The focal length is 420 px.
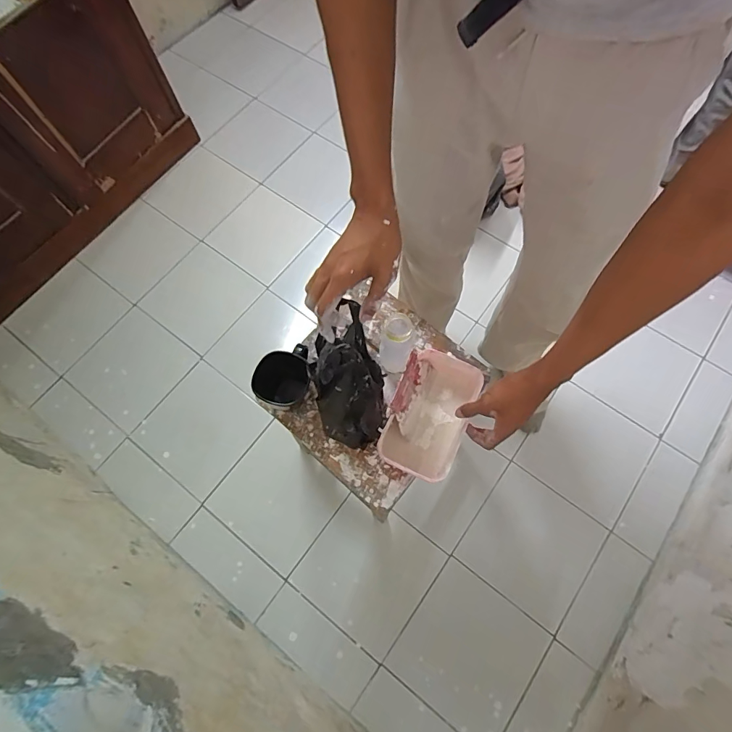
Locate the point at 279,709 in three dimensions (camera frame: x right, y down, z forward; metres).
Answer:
(-0.165, 0.656, 0.797)

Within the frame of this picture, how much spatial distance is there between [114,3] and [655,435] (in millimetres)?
1902

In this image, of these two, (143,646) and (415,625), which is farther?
(415,625)

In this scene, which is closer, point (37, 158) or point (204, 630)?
point (204, 630)

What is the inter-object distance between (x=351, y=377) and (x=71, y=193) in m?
1.256

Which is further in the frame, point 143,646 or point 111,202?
point 111,202

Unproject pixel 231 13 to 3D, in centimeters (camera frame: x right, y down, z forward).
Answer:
(-56.6, -148.4, 175.9)

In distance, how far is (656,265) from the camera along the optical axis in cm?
34.0

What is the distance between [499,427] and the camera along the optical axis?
56.1cm

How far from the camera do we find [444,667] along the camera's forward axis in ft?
3.307

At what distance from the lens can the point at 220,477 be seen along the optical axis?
115.7 centimetres

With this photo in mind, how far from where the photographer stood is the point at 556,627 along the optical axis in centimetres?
102.4

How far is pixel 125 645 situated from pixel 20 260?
1.159m

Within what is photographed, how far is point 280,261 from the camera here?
4.567ft

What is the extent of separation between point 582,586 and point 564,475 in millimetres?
270

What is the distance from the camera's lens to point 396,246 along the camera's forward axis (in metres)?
0.455

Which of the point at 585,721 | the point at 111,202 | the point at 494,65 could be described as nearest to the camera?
the point at 494,65

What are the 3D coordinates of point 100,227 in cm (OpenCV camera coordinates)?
(-90.2, -47.1, 142.0)

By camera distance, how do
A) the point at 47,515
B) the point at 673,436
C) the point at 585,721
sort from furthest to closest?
the point at 673,436 > the point at 585,721 > the point at 47,515

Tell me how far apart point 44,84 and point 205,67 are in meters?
0.903

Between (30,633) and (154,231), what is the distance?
121.4cm

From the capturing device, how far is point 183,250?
1.398 meters

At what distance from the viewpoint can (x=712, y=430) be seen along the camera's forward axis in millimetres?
1164
